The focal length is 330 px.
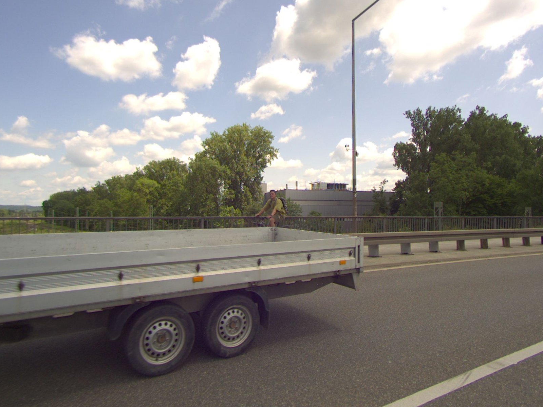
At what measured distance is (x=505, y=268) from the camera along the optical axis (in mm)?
8076

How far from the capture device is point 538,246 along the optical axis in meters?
12.3

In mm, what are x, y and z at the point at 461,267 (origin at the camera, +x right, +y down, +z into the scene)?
(4593, 1487, 8144)

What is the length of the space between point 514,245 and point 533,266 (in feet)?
13.7

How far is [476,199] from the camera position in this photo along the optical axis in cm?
5557

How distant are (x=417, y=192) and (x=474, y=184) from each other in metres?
11.9

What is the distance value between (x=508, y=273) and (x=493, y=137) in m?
79.4

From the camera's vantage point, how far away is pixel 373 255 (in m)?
4.16

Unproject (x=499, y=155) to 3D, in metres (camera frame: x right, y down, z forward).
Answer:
(43.77, -8.89, 65.06)

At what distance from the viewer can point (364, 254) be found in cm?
407

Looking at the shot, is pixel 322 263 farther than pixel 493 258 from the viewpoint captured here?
No

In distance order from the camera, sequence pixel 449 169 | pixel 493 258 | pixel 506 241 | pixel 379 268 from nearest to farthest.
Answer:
pixel 379 268, pixel 493 258, pixel 506 241, pixel 449 169

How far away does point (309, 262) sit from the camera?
11.8ft

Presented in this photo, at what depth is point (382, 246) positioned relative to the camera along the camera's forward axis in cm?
429

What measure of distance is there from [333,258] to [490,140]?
8501cm

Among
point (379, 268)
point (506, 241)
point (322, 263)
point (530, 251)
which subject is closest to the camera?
point (322, 263)

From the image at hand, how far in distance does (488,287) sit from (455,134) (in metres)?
77.1

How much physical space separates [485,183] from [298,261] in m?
63.0

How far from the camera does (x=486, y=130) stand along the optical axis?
71.8 metres

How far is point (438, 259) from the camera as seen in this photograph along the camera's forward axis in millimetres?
9259

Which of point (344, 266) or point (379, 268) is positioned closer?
point (344, 266)

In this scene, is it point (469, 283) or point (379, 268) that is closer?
point (379, 268)

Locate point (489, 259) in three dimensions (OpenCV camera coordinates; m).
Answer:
(6.11, 1.51, 9.44)
